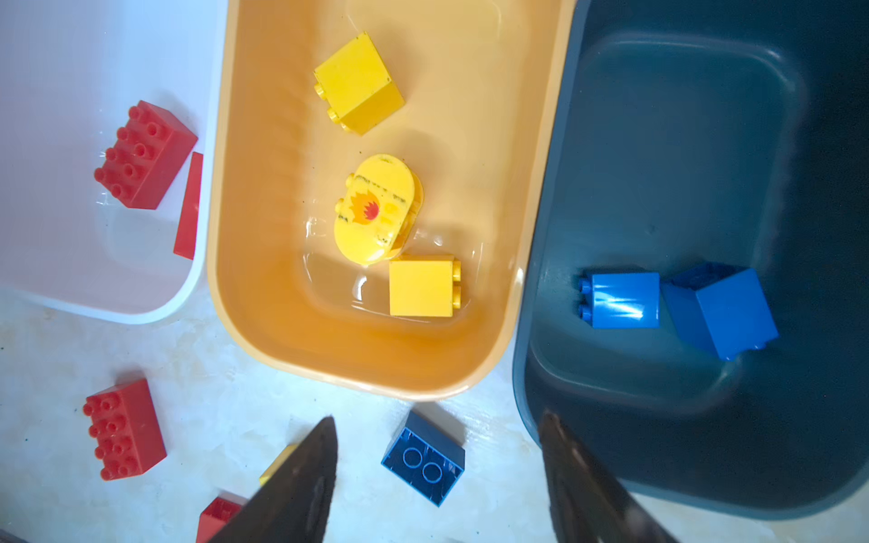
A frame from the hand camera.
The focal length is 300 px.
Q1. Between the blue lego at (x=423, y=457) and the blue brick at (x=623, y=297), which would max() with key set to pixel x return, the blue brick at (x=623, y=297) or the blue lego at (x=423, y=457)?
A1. the blue brick

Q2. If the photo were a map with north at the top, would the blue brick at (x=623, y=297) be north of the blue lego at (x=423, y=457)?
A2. yes

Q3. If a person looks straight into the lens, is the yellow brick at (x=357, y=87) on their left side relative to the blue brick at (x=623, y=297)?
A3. no

